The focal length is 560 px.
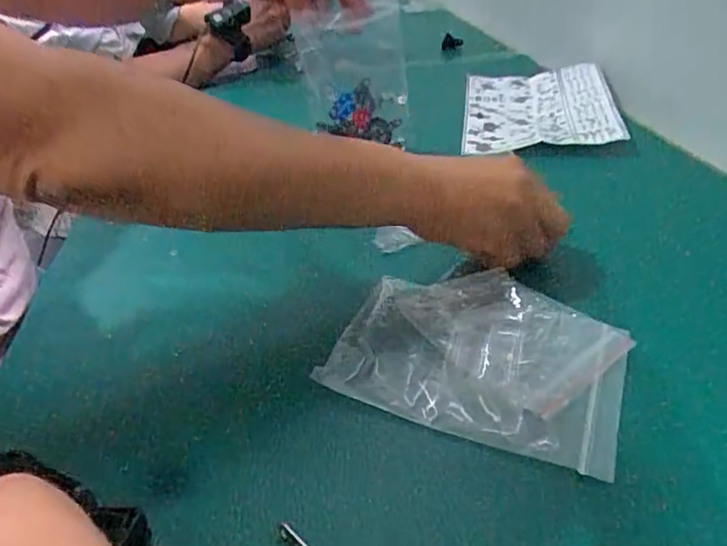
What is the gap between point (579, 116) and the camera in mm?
654

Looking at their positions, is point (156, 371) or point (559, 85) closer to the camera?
point (156, 371)

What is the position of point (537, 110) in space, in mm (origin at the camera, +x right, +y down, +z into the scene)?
(217, -202, 699)

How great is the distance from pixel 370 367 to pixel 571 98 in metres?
0.51

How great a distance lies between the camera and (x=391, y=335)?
35.9 cm

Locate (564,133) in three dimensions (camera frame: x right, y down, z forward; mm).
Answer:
(217, -150, 607)

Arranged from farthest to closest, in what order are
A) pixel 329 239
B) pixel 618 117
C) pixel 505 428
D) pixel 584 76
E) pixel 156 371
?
pixel 584 76 → pixel 618 117 → pixel 156 371 → pixel 329 239 → pixel 505 428

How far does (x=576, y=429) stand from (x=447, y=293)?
12.0cm

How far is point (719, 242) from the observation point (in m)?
0.45

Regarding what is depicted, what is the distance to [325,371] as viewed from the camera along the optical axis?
33.0cm

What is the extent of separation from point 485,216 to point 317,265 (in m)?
0.13

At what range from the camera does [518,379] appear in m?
0.32

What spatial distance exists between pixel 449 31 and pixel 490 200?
0.59 m

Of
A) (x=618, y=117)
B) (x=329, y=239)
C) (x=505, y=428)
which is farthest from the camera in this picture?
(x=618, y=117)

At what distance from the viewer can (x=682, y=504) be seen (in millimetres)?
286

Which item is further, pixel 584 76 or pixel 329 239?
pixel 584 76

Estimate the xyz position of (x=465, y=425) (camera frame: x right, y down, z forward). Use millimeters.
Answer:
(54, 81, 298)

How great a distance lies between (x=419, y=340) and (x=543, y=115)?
44.4 cm

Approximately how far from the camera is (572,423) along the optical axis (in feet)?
0.95

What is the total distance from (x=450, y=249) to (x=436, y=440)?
157 millimetres

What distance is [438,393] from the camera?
319mm

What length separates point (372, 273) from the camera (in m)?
0.41

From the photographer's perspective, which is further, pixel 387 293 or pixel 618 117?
pixel 618 117
